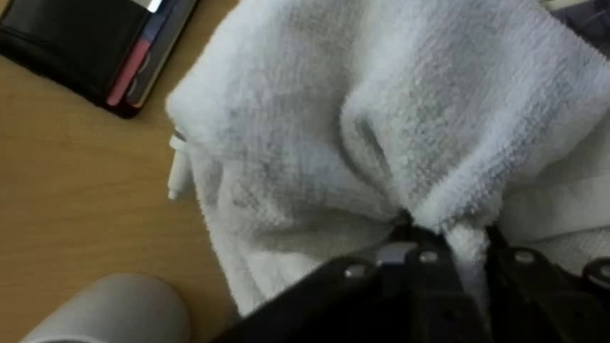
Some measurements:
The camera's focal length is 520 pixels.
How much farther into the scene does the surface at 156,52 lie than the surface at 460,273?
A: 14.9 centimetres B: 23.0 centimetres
A
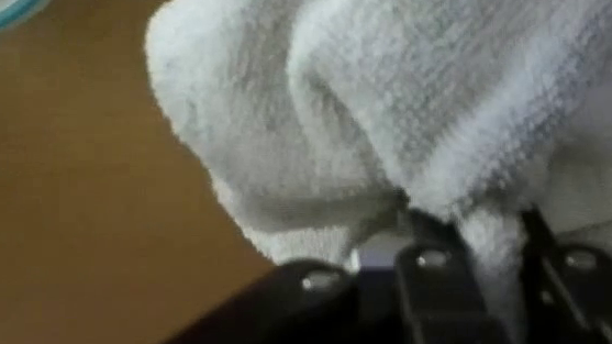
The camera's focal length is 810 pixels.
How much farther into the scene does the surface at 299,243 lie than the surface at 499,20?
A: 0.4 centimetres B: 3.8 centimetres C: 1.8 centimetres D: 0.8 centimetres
B
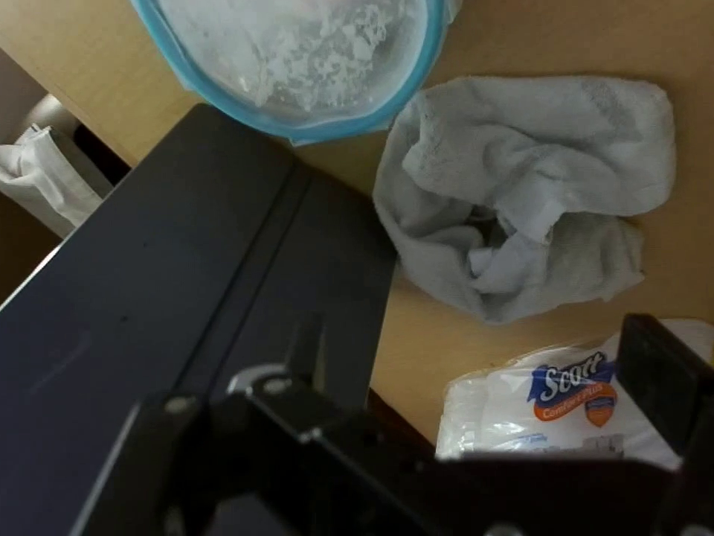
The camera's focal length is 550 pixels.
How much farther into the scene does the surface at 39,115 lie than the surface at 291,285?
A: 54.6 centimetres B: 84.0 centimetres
A
